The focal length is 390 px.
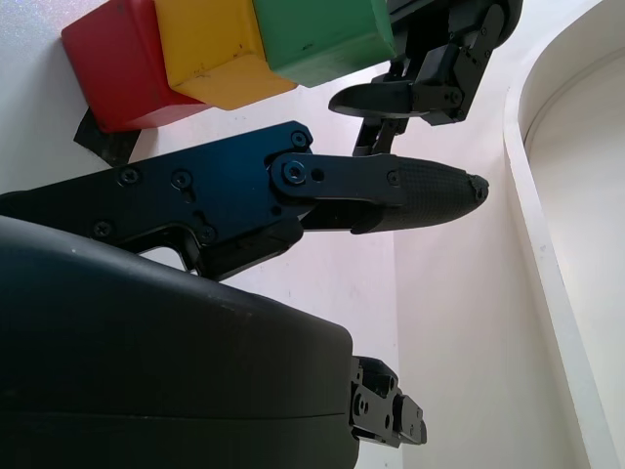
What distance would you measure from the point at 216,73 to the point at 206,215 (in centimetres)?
9.2

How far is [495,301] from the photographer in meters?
0.461

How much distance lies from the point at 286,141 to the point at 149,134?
14.6 cm

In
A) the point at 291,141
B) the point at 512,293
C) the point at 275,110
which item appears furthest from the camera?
the point at 512,293

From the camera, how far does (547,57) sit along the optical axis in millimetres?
522

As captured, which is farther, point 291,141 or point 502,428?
point 502,428

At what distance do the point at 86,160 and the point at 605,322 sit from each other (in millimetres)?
564

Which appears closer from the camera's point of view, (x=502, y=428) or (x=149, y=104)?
(x=149, y=104)

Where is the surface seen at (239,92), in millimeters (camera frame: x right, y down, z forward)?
(-36, -63, 168)

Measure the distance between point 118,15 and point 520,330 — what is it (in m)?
0.460

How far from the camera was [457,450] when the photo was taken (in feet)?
1.357

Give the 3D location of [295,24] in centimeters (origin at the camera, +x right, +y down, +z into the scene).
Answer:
(-0.9, -7.5, 13.5)

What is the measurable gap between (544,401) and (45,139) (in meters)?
0.468

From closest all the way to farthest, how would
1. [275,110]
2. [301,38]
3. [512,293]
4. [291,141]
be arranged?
[291,141], [301,38], [275,110], [512,293]

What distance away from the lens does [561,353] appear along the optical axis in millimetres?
311

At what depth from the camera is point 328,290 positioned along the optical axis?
36.0 cm

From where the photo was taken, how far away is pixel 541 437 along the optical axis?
381 millimetres

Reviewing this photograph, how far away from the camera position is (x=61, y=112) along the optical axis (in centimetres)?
16.2

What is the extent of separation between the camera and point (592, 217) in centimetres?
52.2

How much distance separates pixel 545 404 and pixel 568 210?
0.284m

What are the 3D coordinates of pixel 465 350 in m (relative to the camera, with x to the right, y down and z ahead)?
(0.173, 0.137, 0.457)

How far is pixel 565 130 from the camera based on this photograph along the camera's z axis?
58.8 centimetres

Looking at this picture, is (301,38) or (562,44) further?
(562,44)
